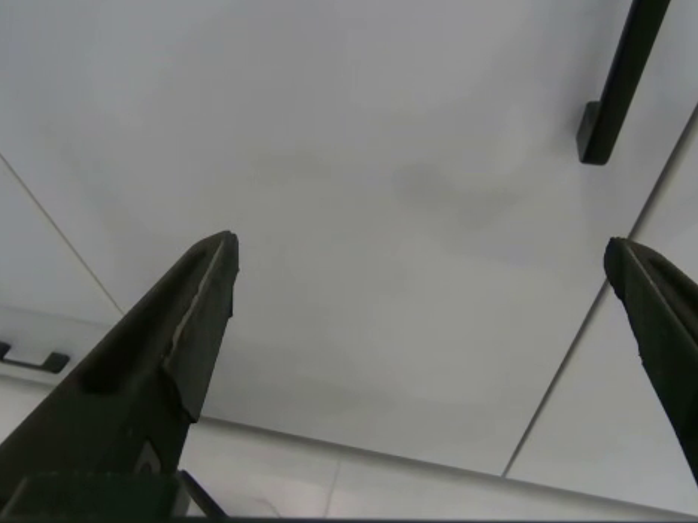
depth at the point at (630, 426) = 37.8 cm
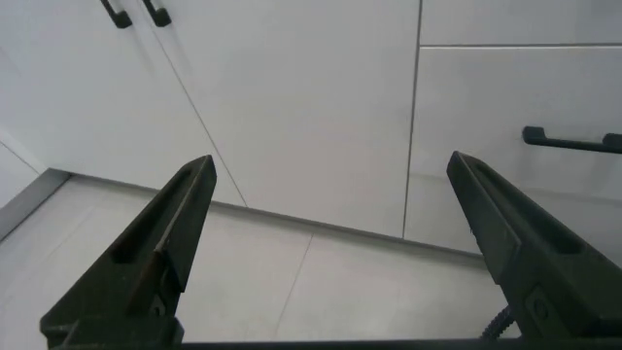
depth at the point at (555, 147) = 39.8 cm
